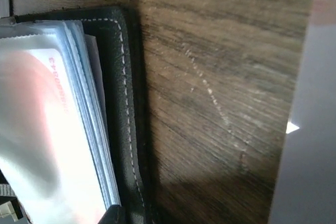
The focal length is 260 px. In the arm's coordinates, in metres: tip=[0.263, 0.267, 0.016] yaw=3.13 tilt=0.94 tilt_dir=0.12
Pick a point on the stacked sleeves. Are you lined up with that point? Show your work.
Stacked sleeves: pixel (31, 112)
Going straight down, the gripper lands at: (134, 219)
Error right in the image: about -0.040 m
Error up in the image: about 0.033 m
Image right, in the arm's axes = (cos(yaw), sin(yaw)) = (cos(3.13), sin(3.13)) = (-1.000, 0.012)
Image up, in the arm's axes = (-sin(yaw), cos(yaw)) = (-0.012, -1.000)
Move = error right * image right + error up * image up = -0.040 * (-1.000, 0.012) + 0.033 * (-0.012, -1.000) = (0.040, -0.033) m
Target = tip + move = (0.263, 0.267) + (0.040, -0.033) = (0.303, 0.234) m
Distance to move = sqrt(0.040^2 + (-0.033)^2) = 0.052 m
Lined up (within 0.02 m)? 0.052 >= 0.02, so no
